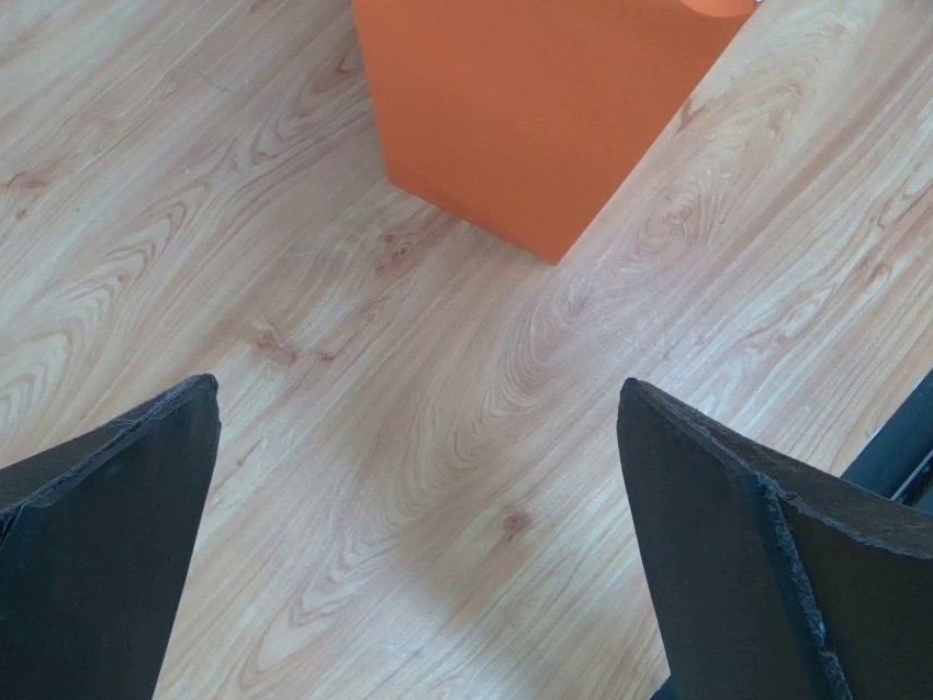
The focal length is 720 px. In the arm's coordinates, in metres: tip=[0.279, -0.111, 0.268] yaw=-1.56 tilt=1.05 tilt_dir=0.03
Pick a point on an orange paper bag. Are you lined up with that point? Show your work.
Orange paper bag: at (544, 39)
Where the gripper would land if lowered vertically: (435, 427)
Offset right in the image ≈ 0.033 m
Offset up in the image ≈ 0.105 m
Image right, in the arm's axes = (cos(yaw), sin(yaw)) = (cos(-1.56), sin(-1.56)) = (0.011, -1.000)
Image up, in the arm's axes = (-sin(yaw), cos(yaw)) = (1.000, 0.011)
Move = offset right × image right + offset up × image up = 0.033 × (0.011, -1.000) + 0.105 × (1.000, 0.011) = (0.105, -0.032) m
Goal = tip + move = (0.279, -0.111) + (0.105, -0.032) = (0.384, -0.143) m
Length of the move = √(0.105² + (-0.032)²) = 0.110 m
Lined up (within 0.02 m)? 0.110 ≥ 0.02, so no
